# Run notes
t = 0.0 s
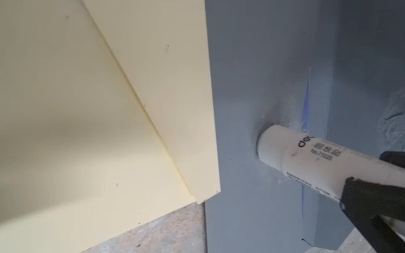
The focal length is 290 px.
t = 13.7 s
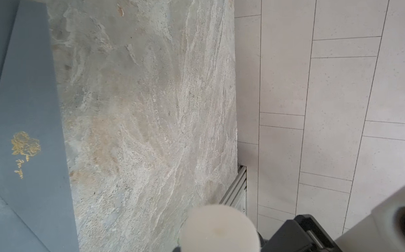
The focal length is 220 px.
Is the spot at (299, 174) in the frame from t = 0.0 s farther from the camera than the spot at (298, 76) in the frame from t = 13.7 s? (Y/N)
N
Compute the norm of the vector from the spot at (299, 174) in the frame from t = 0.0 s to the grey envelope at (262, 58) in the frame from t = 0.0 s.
0.062 m
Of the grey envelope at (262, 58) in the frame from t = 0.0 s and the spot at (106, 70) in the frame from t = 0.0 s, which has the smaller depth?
the spot at (106, 70) in the frame from t = 0.0 s
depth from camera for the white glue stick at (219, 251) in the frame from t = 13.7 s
0.059 m
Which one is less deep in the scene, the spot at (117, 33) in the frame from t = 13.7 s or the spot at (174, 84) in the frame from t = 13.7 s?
the spot at (117, 33) in the frame from t = 13.7 s
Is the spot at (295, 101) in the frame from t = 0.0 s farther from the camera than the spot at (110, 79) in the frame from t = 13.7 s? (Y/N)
N
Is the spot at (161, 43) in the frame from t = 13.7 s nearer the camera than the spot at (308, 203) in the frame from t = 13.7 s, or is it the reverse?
the spot at (161, 43) in the frame from t = 13.7 s
